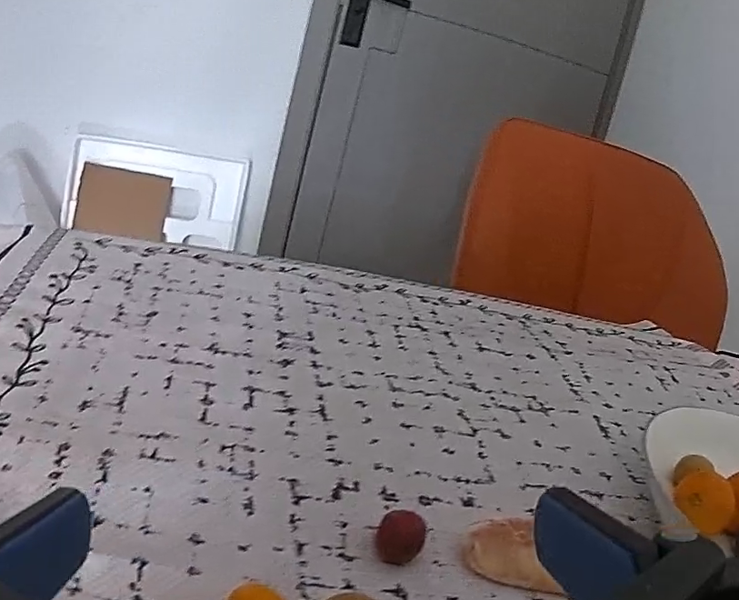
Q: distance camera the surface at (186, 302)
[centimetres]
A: The camera is 46.5 cm from the surface at (186, 302).
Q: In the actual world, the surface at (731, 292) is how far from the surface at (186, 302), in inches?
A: The distance is about 48.4 in.
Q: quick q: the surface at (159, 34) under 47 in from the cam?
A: nope
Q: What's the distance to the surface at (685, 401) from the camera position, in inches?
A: The depth is 21.0 in.
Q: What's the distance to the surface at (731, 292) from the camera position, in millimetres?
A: About 1299 mm.
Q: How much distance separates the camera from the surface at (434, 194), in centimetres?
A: It's about 186.6 cm away.
